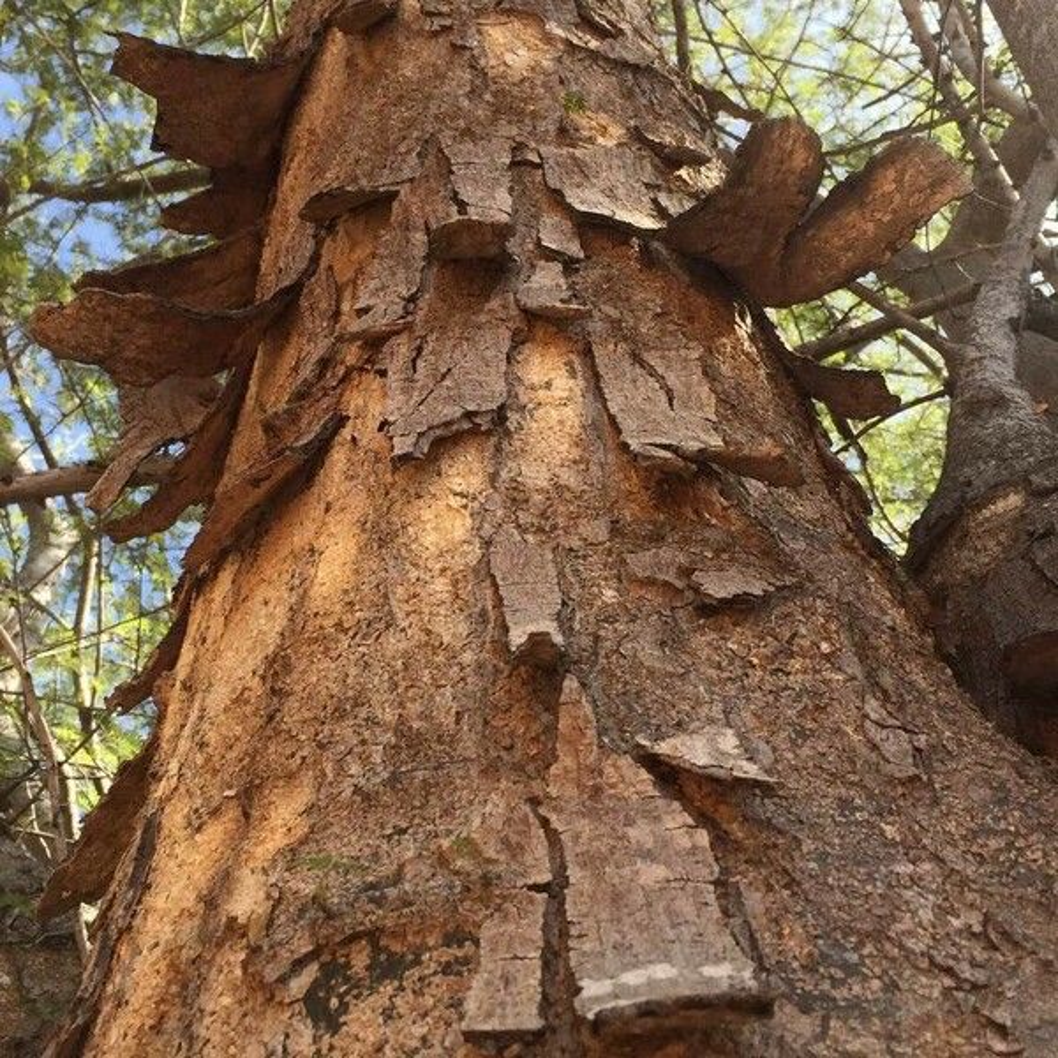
* **the tree branch at pixel (122, 187) breadth:** 0.2 feet
